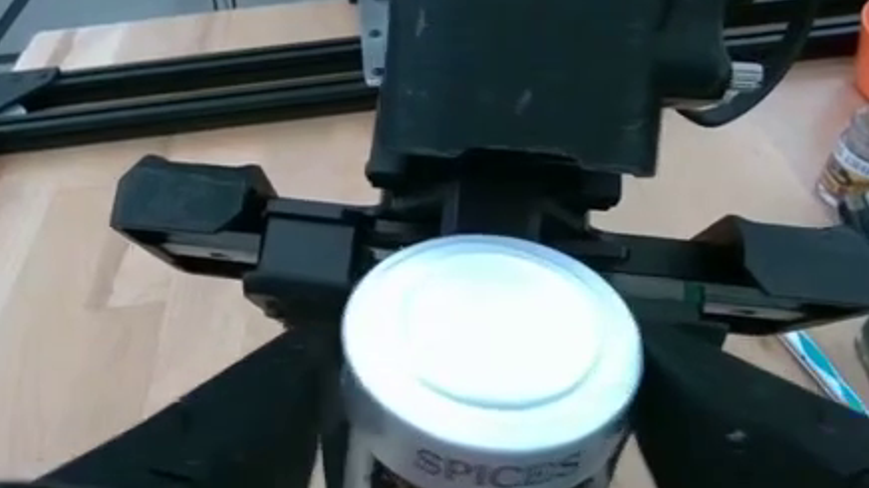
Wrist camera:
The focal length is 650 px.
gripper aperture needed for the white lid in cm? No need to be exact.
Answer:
Around 4cm, I'd say.
